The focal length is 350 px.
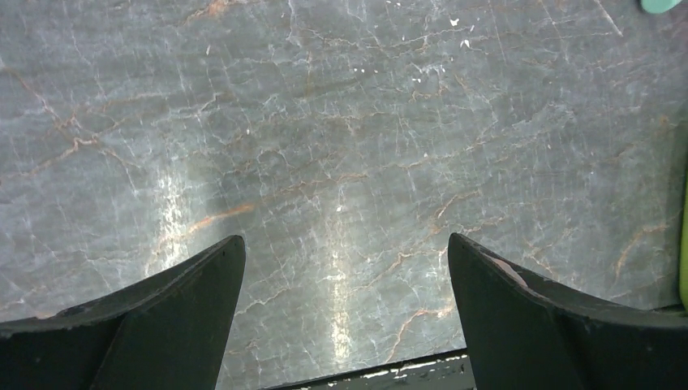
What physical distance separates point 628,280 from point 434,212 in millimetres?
327

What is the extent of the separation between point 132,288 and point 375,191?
0.27 m

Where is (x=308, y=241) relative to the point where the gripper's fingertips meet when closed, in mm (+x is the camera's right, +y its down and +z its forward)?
(-36, 23, 173)

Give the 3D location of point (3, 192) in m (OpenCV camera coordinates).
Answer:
(-0.246, -0.003, 0.247)

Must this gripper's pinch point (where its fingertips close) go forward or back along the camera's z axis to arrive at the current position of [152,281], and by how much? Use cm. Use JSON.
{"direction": "back", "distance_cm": 5.5}

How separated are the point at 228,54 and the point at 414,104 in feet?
0.58

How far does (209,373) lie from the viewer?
0.362 feet

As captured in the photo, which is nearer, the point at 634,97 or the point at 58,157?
the point at 58,157

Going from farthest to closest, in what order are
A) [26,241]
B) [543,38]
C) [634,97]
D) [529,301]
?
[634,97] > [543,38] > [26,241] > [529,301]

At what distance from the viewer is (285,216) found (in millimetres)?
314

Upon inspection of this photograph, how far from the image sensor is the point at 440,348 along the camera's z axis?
0.38m

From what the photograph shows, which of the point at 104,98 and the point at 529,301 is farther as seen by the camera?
the point at 104,98

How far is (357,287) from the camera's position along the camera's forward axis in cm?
34.1

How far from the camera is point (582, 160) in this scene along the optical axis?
1.420 ft

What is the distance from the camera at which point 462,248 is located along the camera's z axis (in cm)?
12.9

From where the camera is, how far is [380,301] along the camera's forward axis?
350 mm

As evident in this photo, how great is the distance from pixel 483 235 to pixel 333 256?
0.17 metres

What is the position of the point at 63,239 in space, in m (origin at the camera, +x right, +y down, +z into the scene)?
(-0.214, 0.032, 0.260)

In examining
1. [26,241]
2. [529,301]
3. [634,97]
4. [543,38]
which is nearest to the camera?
[529,301]

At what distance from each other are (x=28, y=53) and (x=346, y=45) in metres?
0.24

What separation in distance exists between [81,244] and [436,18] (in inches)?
14.77

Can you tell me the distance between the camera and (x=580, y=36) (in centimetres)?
42.1

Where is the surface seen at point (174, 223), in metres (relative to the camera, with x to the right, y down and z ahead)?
(-0.143, 0.022, 0.284)

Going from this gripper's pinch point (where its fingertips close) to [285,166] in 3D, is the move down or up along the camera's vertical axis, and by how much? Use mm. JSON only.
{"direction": "up", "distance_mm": 45}

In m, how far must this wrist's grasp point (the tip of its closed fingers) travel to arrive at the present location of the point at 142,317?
0.09

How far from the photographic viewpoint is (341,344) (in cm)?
33.9

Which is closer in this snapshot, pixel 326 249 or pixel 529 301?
pixel 529 301
